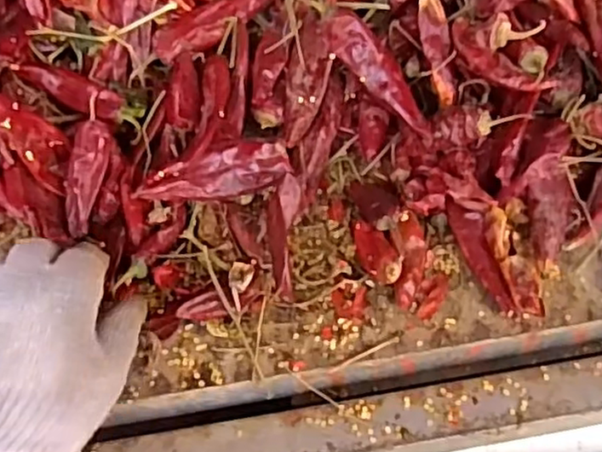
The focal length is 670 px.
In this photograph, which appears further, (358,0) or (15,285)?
(358,0)

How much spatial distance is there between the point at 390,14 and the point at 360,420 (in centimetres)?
30.6

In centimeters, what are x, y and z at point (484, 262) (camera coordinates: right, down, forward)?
(12.9, 2.5, 47.1)

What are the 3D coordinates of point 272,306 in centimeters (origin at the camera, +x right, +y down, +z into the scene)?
(-1.9, 5.6, 46.6)

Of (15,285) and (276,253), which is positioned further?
(276,253)

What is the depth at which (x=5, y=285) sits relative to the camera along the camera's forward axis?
0.369m

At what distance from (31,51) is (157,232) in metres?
0.171

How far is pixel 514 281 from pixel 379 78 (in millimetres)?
173

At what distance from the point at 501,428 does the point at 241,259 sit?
20.9 cm

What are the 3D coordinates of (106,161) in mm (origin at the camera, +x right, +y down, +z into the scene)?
(-139, -46, 485)

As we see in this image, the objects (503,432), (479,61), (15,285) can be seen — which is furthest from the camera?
(479,61)

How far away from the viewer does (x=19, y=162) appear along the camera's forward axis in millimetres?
470

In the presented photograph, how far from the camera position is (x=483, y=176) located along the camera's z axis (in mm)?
504

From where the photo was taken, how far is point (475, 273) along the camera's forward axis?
473mm

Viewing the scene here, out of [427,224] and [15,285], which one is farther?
[427,224]

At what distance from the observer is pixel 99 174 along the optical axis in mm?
481

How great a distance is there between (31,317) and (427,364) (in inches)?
10.37

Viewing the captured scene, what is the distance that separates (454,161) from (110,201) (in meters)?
0.250

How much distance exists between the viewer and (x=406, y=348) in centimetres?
45.1

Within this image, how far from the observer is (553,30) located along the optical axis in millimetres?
480

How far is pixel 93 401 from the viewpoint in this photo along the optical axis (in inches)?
14.37

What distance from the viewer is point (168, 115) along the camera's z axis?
0.503 metres

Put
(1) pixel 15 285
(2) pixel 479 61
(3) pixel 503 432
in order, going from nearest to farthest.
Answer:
1. (1) pixel 15 285
2. (3) pixel 503 432
3. (2) pixel 479 61
